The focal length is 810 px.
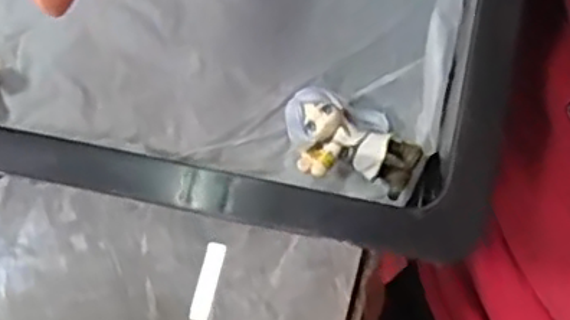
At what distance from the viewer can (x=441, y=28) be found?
343 millimetres

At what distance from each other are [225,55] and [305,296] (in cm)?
11.8

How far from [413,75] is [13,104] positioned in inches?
7.41

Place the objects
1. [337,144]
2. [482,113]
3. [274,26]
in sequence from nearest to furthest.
[482,113]
[337,144]
[274,26]

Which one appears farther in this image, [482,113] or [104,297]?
[104,297]

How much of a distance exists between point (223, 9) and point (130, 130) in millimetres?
72

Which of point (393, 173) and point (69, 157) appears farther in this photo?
point (393, 173)

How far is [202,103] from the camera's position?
380mm

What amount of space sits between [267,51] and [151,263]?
0.11 metres

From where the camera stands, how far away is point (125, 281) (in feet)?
1.24

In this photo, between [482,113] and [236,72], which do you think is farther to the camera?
[236,72]

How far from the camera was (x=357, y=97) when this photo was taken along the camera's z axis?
1.223 ft

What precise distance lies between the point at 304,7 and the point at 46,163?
0.14 metres

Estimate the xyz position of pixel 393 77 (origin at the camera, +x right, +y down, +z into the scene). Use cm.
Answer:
(5.0, -3.8, 37.2)

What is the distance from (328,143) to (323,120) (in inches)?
0.42

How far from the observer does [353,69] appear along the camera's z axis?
0.37 metres

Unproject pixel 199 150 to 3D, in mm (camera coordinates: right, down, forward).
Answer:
(-39, -4, 377)

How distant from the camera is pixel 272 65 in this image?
37.9 centimetres

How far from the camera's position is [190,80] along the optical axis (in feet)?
1.25

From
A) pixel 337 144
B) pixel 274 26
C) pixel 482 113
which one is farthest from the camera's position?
pixel 274 26

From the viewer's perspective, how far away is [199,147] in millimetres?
377

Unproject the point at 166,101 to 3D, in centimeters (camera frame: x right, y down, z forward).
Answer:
(-5.5, -2.7, 38.1)

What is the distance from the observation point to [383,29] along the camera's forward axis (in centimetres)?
37.2
